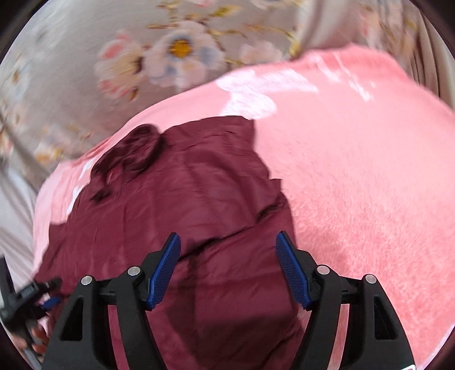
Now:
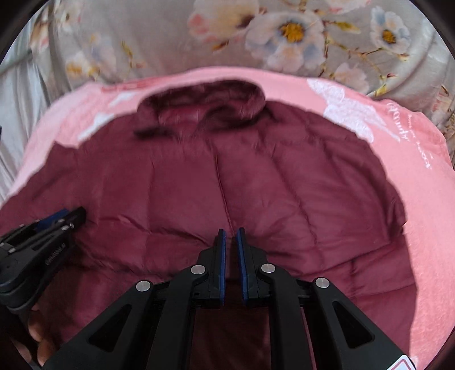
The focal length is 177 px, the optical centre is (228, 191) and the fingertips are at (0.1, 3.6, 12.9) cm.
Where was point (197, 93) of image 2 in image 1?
[120, 150]
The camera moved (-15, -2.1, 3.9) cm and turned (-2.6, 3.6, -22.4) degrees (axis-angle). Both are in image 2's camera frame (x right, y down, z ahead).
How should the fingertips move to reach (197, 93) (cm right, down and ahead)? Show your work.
Match in image 1: (120, 150)
Lens distortion: too large to triangulate
Depth ≈ 28.1 cm
Right of the camera ≈ -5.6 cm
Down from the camera ≈ -17.7 cm
From the fingertips = (right, down, depth) - fingertips = (-5.6, -17.7, 28.1) - (0.1, 3.6, 12.9) = (-5.7, -21.3, 15.2) cm
Between the fingers? no
